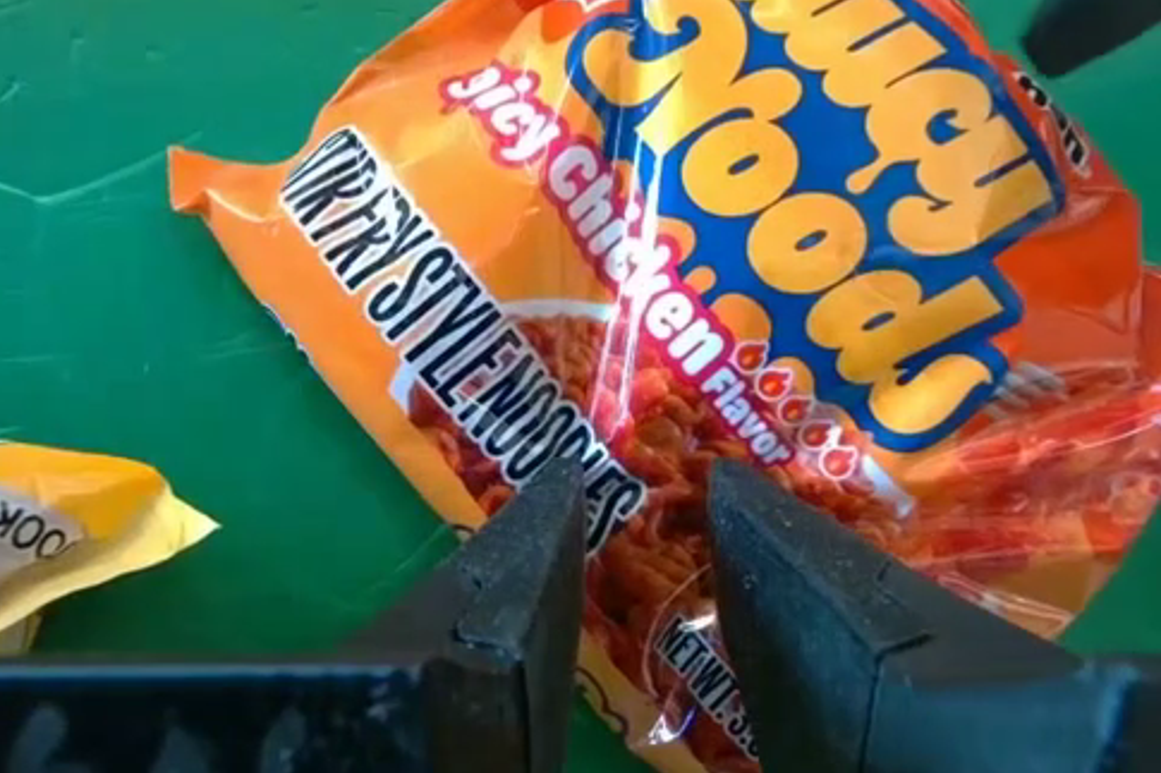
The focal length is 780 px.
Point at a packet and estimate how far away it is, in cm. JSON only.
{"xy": [688, 218], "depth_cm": 9.8}
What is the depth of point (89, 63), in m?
0.110
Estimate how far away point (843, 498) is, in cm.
10.0
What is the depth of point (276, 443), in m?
0.105
